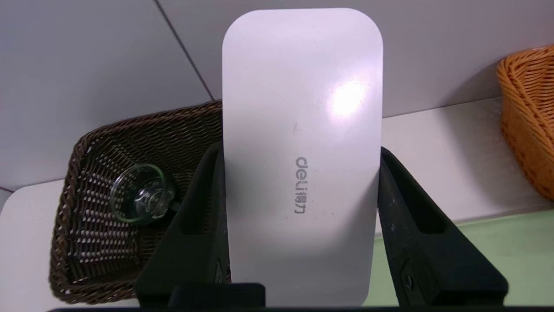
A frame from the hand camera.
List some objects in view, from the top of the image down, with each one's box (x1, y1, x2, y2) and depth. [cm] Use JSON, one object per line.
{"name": "orange wicker basket", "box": [497, 46, 554, 200], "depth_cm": 33.7}
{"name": "dark brown wicker basket", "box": [49, 101, 222, 304], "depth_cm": 31.3}
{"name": "clear glass cup", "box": [110, 164, 178, 225], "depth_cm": 37.9}
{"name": "light green mat", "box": [363, 210, 554, 306], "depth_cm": 30.3}

